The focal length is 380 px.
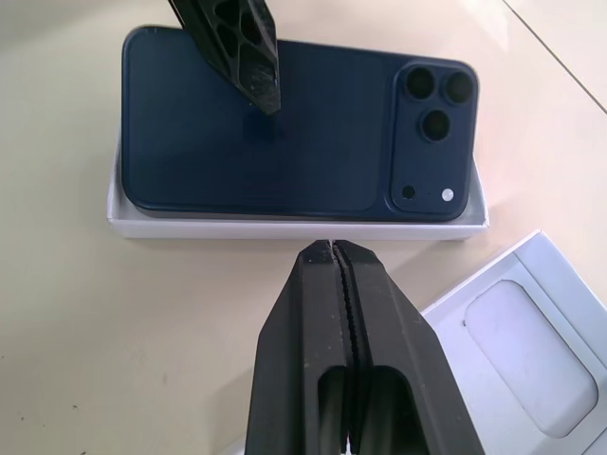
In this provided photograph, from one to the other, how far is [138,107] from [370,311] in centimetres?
13.1

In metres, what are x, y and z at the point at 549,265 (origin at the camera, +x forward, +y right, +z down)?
(0.188, 0.127, 0.020)

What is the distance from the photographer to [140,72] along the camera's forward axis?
5.83 inches

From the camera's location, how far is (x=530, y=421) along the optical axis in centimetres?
17.2

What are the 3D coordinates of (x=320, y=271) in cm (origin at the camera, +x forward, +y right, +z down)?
(7.4, 0.4, 0.9)

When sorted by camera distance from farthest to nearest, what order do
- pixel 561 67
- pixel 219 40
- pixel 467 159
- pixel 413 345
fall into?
pixel 561 67 → pixel 467 159 → pixel 219 40 → pixel 413 345

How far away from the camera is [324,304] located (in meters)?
0.07

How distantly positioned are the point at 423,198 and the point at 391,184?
0.02 meters

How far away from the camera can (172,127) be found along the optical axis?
0.15 metres

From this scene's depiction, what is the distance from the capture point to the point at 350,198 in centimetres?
17.3

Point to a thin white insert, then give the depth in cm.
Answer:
[531,355], 18.3 cm

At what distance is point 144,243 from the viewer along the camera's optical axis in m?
0.17

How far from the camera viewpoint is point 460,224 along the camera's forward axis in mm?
195

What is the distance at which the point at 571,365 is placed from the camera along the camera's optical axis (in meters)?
0.18

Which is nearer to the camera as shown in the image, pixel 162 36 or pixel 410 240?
pixel 162 36

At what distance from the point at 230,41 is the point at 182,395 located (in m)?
0.14

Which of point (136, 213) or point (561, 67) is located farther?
point (561, 67)

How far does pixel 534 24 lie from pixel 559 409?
26.7cm
